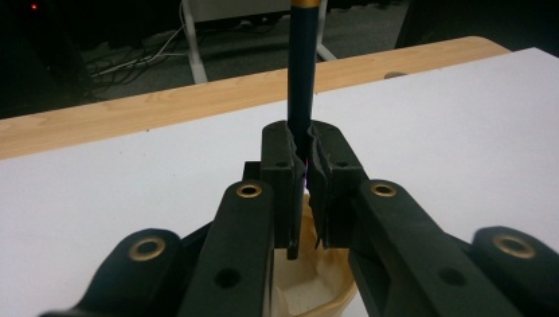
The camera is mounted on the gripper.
Operator: From this vantage point, how far off is the pencil seen at (303, 71), in centimetres? Just the number.
Robot: 8.1
Operator: is the surface at (28, 199) closer than 20cm to the camera
Yes or no?
Robot: no
Operator: The surface at (191, 49) is how far from the camera, in centimetres? Just the number.
Robot: 154.9
Operator: What is the true 3D distance from the surface at (28, 199) to the pencil seen at (303, 71), in centimetres? Just the number.
Robot: 27.9
Operator: Which of these is closer to the viewer: the surface at (238, 98) or the surface at (329, 24)?
Robot: surface at (238, 98)
Operator: Please determine how far apart the surface at (191, 49) and the surface at (215, 230) are. Answer in centimetres. Just the number.
Robot: 166.7
Operator: camera to the surface at (441, 31) distance pls
Answer in centimetres. Just the number.
Robot: 111.5
